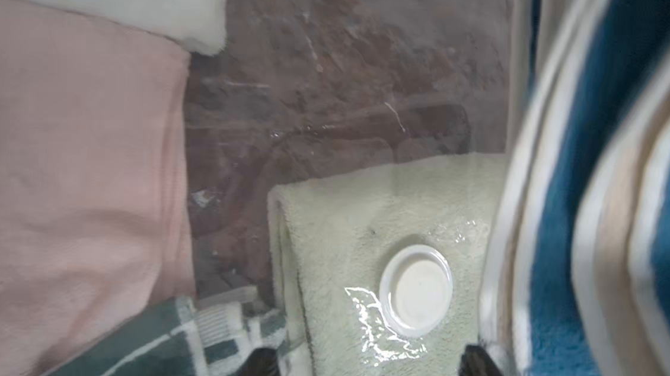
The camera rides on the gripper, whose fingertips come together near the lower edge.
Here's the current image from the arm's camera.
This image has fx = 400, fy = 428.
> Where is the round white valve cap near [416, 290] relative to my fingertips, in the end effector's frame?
You'd move 33 millimeters to the right, 122 millimeters down and 139 millimeters forward.
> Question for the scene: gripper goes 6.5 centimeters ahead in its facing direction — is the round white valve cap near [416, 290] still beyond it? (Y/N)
Y.
